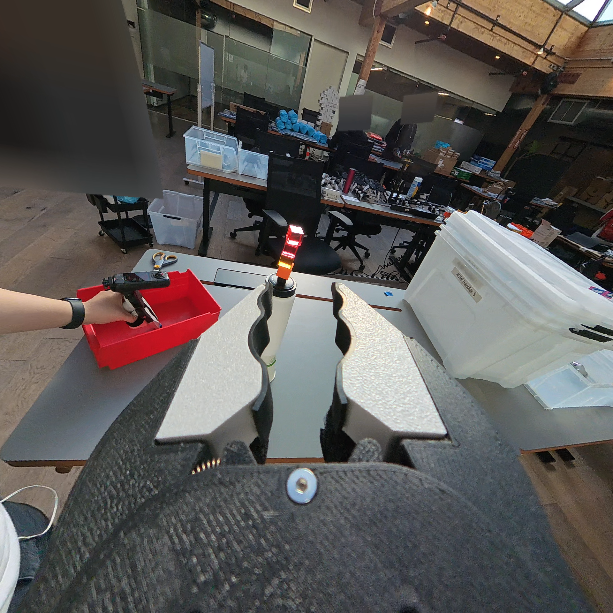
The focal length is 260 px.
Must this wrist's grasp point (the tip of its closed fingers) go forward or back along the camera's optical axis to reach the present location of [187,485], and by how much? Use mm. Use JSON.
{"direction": "back", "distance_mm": 103}

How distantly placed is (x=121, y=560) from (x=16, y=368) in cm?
186.7

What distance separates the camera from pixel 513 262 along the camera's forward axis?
2.333 ft

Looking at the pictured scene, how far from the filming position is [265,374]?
0.08 m

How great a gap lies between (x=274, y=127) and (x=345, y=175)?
2174 mm

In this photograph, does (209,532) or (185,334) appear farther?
(185,334)

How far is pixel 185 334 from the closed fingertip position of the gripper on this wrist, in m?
0.64

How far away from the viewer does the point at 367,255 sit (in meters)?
3.22

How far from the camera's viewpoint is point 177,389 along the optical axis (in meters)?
0.07

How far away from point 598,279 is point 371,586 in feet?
16.83

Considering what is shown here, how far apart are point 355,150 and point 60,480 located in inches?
165.35

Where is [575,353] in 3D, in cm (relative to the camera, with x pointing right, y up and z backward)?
(82.4, -14.5, -78.8)

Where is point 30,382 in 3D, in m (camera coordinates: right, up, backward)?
(-1.319, -0.363, -1.227)

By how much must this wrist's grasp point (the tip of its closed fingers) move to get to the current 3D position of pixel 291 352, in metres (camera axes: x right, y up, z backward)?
(-0.046, -0.157, -0.643)

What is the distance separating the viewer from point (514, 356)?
789 mm

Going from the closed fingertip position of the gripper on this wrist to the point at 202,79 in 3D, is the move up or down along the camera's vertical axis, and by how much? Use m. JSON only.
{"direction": "up", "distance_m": 2.624}

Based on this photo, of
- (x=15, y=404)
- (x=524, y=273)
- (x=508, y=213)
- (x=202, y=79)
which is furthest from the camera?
(x=508, y=213)

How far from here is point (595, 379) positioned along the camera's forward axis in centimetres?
101.1

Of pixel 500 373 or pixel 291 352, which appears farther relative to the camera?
pixel 500 373

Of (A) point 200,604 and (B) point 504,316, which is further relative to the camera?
(B) point 504,316

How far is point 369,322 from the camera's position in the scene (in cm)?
10.1

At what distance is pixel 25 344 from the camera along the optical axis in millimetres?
1356

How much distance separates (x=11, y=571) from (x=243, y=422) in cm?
59.3

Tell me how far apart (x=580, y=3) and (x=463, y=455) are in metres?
9.35

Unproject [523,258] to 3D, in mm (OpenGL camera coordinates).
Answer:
(625, 138, -742)

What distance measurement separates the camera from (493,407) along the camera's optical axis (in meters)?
0.85

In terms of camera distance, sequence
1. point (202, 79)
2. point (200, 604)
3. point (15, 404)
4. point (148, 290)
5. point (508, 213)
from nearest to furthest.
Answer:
point (200, 604) → point (148, 290) → point (15, 404) → point (202, 79) → point (508, 213)
